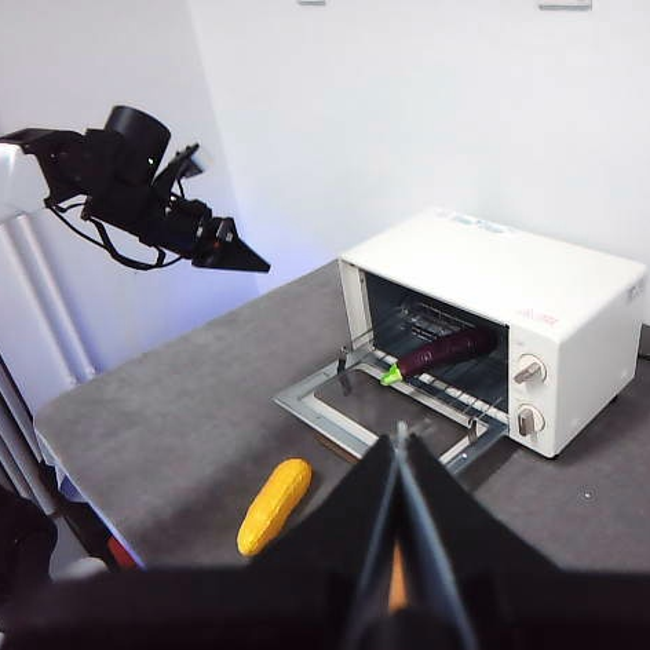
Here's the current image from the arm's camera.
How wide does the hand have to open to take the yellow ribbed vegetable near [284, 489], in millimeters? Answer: 43 millimeters
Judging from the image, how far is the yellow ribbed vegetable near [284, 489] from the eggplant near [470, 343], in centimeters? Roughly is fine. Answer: 30 centimeters
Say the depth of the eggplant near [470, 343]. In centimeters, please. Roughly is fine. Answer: 82 centimeters
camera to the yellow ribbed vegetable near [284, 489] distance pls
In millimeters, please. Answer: 734 millimeters
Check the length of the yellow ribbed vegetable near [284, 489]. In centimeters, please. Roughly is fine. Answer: 13 centimeters
